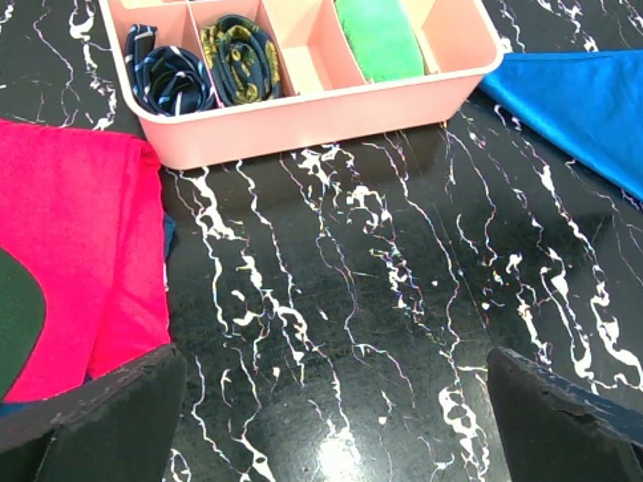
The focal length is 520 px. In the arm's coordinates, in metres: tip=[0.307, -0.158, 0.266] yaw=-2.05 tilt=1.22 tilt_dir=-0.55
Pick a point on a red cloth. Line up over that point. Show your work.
Red cloth: pixel (68, 198)
Where the gripper would land: (274, 432)
Gap right in the picture ≈ -0.162 m
Gap up in the picture ≈ 0.155 m
Picture right, in the arm's axes = (cos(yaw), sin(yaw)) = (cos(-2.05), sin(-2.05)) = (-0.461, -0.887)
Picture up, in the arm's axes = (-sin(yaw), cos(yaw)) = (0.887, -0.461)
Move = gap right × picture right + gap up × picture up = -0.162 × (-0.461, -0.887) + 0.155 × (0.887, -0.461) = (0.212, 0.072) m
Goal = tip + move = (0.307, -0.158) + (0.212, 0.072) = (0.519, -0.086) m
Length of the move = √(0.212² + 0.072²) = 0.224 m
Lined up to begin with (within 0.02 m)? 0.224 ≥ 0.02, so no
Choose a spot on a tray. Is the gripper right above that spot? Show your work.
Tray: pixel (331, 105)
Where the gripper would land: (274, 432)
Gap right in the picture ≈ 0.023 m
Gap up in the picture ≈ 0.241 m
Picture right, in the arm's axes = (cos(yaw), sin(yaw)) = (cos(-2.05), sin(-2.05)) = (-0.461, -0.887)
Picture up, in the arm's axes = (-sin(yaw), cos(yaw)) = (0.887, -0.461)
Move = gap right × picture right + gap up × picture up = 0.023 × (-0.461, -0.887) + 0.241 × (0.887, -0.461) = (0.203, -0.132) m
Goal = tip + move = (0.307, -0.158) + (0.203, -0.132) = (0.510, -0.290) m
Length of the move = √(0.203² + (-0.132)²) = 0.242 m
Lined up (within 0.02 m)? 0.242 ≥ 0.02, so no
